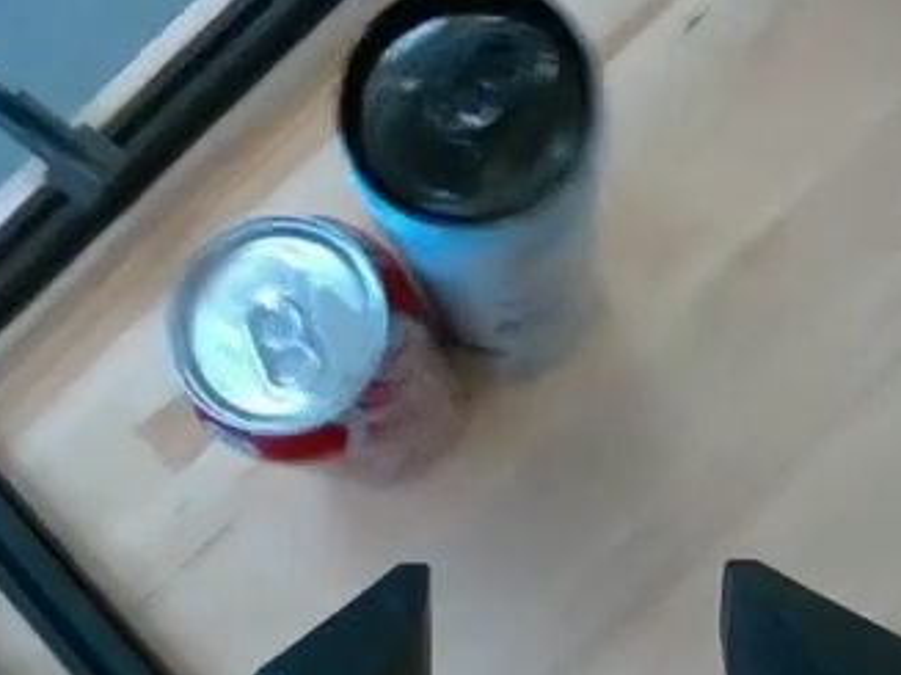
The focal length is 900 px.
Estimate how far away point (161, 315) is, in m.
0.346
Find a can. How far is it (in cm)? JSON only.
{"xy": [472, 103], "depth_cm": 18.0}
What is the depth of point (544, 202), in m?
0.179
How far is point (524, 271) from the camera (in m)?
0.209
